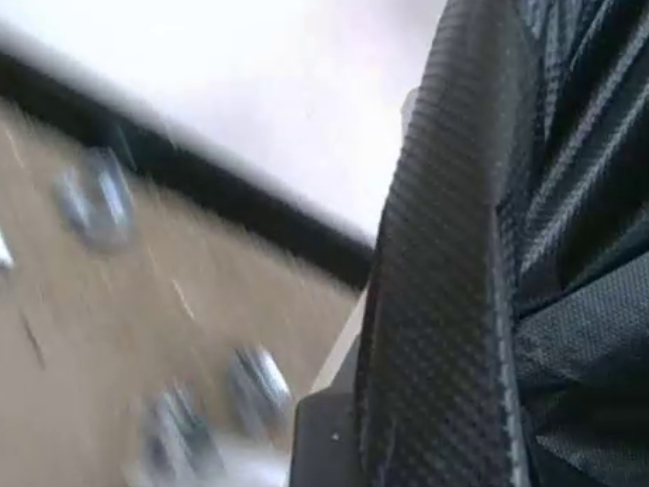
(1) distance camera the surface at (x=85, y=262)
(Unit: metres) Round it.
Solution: 0.55 metres
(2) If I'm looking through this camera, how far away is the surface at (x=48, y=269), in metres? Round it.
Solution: 0.53 metres
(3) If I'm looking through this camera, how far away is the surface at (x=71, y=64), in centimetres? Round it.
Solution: 55 centimetres
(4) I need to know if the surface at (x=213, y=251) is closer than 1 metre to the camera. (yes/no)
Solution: yes
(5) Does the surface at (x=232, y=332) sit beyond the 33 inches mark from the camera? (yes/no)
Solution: no
